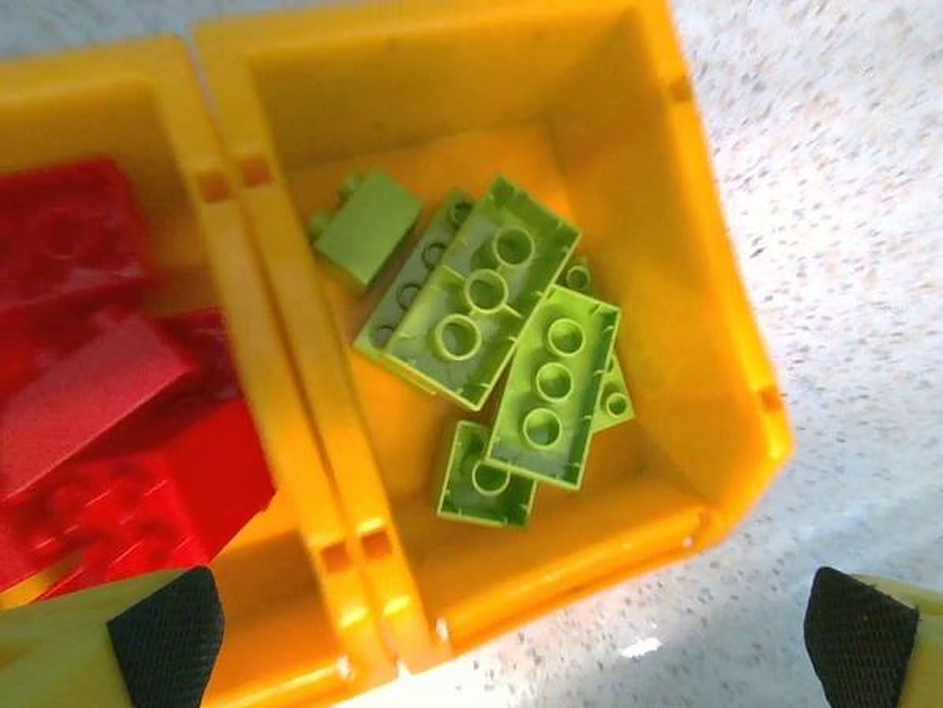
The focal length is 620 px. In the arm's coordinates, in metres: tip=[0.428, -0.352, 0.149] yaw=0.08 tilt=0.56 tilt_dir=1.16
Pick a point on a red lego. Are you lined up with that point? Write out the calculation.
Red lego: pixel (75, 244)
Going straight down, the gripper lands at: (411, 481)
Gap right in the picture ≈ -0.091 m
Gap up in the picture ≈ 0.069 m
Picture right, in the arm's axes = (cos(yaw), sin(yaw)) = (cos(0.08), sin(0.08)) = (0.997, 0.080)
Picture up, in the arm's axes = (-sin(yaw), cos(yaw)) = (-0.080, 0.997)
Move = gap right × picture right + gap up × picture up = -0.091 × (0.997, 0.080) + 0.069 × (-0.080, 0.997) = (-0.096, 0.062) m
New position = tip + move = (0.428, -0.352) + (-0.096, 0.062) = (0.332, -0.290) m
Distance to move = √((-0.096)² + 0.062²) = 0.114 m
Lined up (within 0.02 m)? 0.114 ≥ 0.02, so no
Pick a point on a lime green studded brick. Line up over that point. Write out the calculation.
Lime green studded brick: pixel (479, 493)
Going straight down, the gripper lands at: (411, 481)
Gap right in the picture ≈ 0.020 m
Gap up in the picture ≈ -0.003 m
Picture right, in the arm's axes = (cos(yaw), sin(yaw)) = (cos(0.08), sin(0.08)) = (0.997, 0.080)
Picture up, in the arm's axes = (-sin(yaw), cos(yaw)) = (-0.080, 0.997)
Move = gap right × picture right + gap up × picture up = 0.020 × (0.997, 0.080) + (-0.003) × (-0.080, 0.997) = (0.020, -0.001) m
New position = tip + move = (0.428, -0.352) + (0.020, -0.001) = (0.448, -0.353) m
Distance to move = √(0.020² + (-0.001)²) = 0.02002 m
Lined up to begin with (within 0.02 m)? 0.02002 ≥ 0.02, so no
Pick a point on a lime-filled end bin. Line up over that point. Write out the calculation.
Lime-filled end bin: pixel (571, 101)
Going straight down, the gripper lands at: (411, 481)
Gap right in the picture ≈ 0.051 m
Gap up in the picture ≈ 0.130 m
Picture right, in the arm's axes = (cos(yaw), sin(yaw)) = (cos(0.08), sin(0.08)) = (0.997, 0.080)
Picture up, in the arm's axes = (-sin(yaw), cos(yaw)) = (-0.080, 0.997)
Move = gap right × picture right + gap up × picture up = 0.051 × (0.997, 0.080) + 0.130 × (-0.080, 0.997) = (0.040, 0.134) m
New position = tip + move = (0.428, -0.352) + (0.040, 0.134) = (0.468, -0.218) m
Distance to move = √(0.040² + 0.134²) = 0.140 m
Lined up to begin with (within 0.02 m)? 0.140 ≥ 0.02, so no
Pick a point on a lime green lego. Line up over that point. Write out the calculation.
Lime green lego: pixel (359, 237)
Going straight down, the gripper lands at: (411, 481)
Gap right in the picture ≈ -0.019 m
Gap up in the picture ≈ 0.078 m
Picture right, in the arm's axes = (cos(yaw), sin(yaw)) = (cos(0.08), sin(0.08)) = (0.997, 0.080)
Picture up, in the arm's axes = (-sin(yaw), cos(yaw)) = (-0.080, 0.997)
Move = gap right × picture right + gap up × picture up = -0.019 × (0.997, 0.080) + 0.078 × (-0.080, 0.997) = (-0.025, 0.076) m
New position = tip + move = (0.428, -0.352) + (-0.025, 0.076) = (0.403, -0.276) m
Distance to move = √((-0.025)² + 0.076²) = 0.080 m
Lined up to begin with (within 0.02 m)? 0.080 ≥ 0.02, so no
